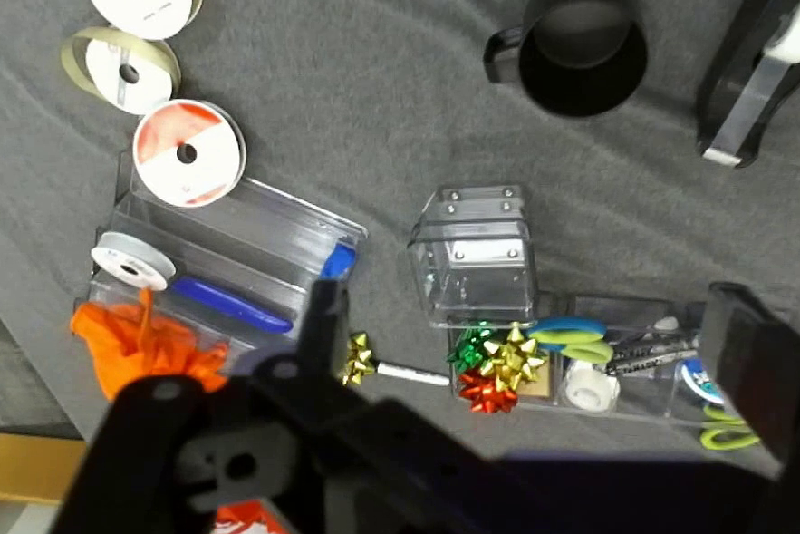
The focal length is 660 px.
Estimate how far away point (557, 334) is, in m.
0.659
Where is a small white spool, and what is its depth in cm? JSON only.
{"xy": [132, 258], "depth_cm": 68.2}
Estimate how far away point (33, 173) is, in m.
0.738
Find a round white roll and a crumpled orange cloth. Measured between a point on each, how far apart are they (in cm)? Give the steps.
Round white roll: pixel (590, 386), depth ≈ 70.5 cm
Crumpled orange cloth: pixel (138, 350), depth ≈ 69.5 cm
Difference in the image plane ≈ 47.7 cm
Depth difference = 70.5 - 69.5 = 1.0 cm
Total distance = √(difference in the image plane² + depth difference²) = √(47.7² + 1.0²) = 47.7 cm
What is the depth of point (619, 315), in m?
0.683
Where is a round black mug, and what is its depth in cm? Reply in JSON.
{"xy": [584, 41], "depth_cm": 49.8}
